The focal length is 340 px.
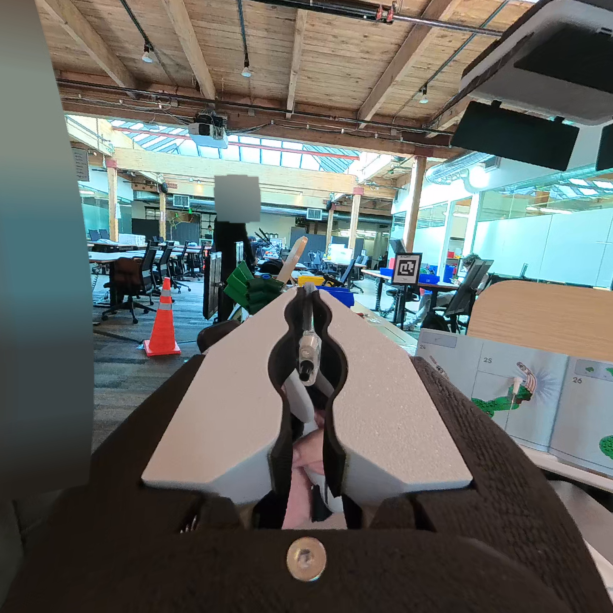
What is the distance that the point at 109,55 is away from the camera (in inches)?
187.32

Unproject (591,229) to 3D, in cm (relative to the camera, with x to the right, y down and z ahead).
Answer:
(351.0, -91.0, 422.5)

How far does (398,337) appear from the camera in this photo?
1.67m

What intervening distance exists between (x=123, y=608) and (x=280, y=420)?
3.9 cm

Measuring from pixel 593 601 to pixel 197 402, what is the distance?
0.255 feet

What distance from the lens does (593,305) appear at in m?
0.43

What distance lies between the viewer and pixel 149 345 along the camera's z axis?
3110mm

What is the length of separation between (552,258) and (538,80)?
521.0cm

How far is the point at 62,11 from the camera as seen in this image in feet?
12.18

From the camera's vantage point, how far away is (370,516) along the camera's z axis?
0.07m

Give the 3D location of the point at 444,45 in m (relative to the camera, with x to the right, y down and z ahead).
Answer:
(1.554, -2.904, 4.005)

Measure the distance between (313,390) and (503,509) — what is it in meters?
0.18

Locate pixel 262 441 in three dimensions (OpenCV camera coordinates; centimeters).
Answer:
(-0.9, 2.9, 7.0)

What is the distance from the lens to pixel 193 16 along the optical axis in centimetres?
393.6

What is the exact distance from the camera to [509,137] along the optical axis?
0.62 meters

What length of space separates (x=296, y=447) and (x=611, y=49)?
58.6 centimetres

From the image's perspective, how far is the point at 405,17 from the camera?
2.92m
